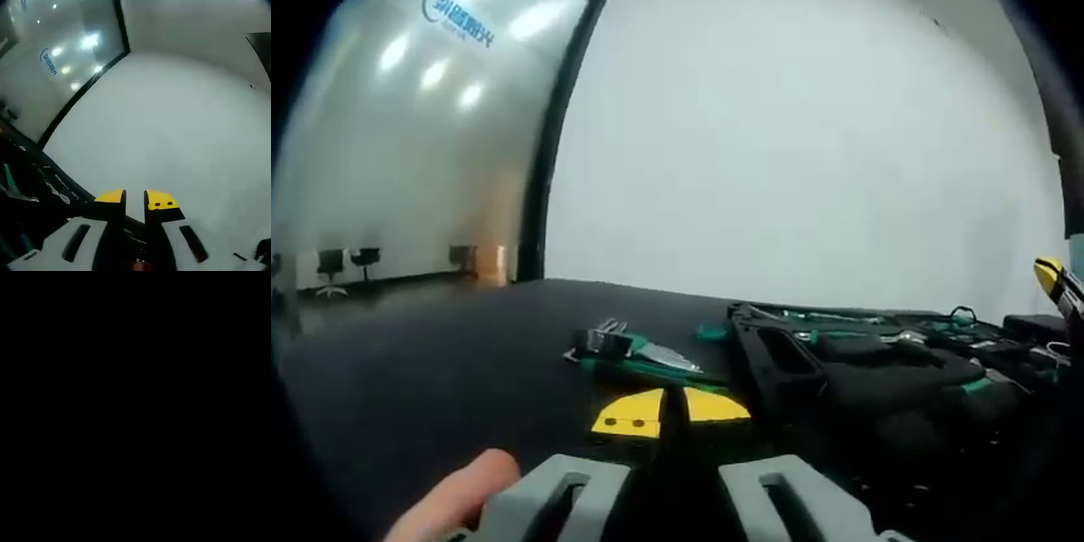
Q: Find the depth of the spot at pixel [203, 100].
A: 0.779 metres
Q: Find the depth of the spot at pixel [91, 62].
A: 0.968 metres
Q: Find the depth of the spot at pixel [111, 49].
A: 1.093 metres
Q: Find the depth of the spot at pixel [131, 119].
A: 0.788 metres
